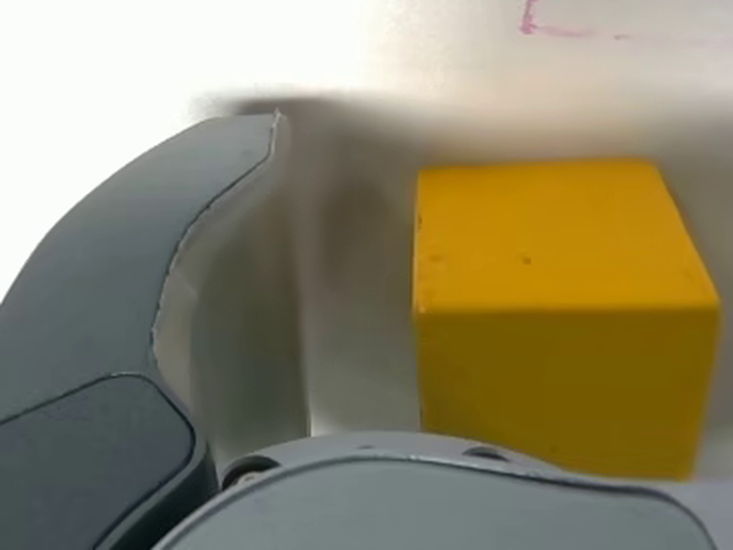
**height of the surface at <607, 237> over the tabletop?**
about 2.5 cm

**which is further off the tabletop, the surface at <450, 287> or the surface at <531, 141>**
the surface at <450, 287>

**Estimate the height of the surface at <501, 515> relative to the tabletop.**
about 8.9 cm

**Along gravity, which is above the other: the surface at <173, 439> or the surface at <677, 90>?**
the surface at <173, 439>

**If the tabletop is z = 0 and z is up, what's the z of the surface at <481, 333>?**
about 4.1 cm

